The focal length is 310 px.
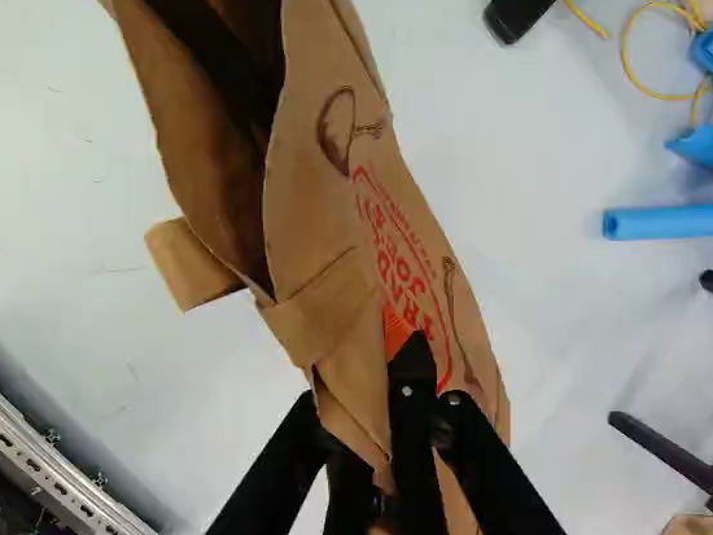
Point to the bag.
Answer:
(326, 224)

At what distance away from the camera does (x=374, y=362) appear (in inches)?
4.62

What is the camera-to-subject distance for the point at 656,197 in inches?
20.63

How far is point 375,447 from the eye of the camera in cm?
10.6

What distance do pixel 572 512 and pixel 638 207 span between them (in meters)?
0.704

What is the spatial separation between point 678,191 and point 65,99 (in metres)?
1.000

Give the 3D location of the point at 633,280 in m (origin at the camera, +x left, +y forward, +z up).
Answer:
(-0.543, 0.556, -0.026)

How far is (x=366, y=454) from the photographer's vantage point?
0.103 m

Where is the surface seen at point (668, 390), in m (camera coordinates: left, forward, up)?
(-0.698, 0.621, -0.277)

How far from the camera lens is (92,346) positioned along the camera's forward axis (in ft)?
1.667

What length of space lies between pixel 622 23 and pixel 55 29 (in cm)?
82.9

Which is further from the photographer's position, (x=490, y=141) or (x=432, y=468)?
(x=490, y=141)

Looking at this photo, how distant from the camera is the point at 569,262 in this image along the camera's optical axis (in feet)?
1.760

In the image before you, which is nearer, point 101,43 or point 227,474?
point 101,43

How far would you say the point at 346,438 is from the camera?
107 millimetres

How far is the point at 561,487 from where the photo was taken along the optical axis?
0.650 m

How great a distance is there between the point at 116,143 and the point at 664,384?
43.63 inches

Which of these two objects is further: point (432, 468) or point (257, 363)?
point (257, 363)
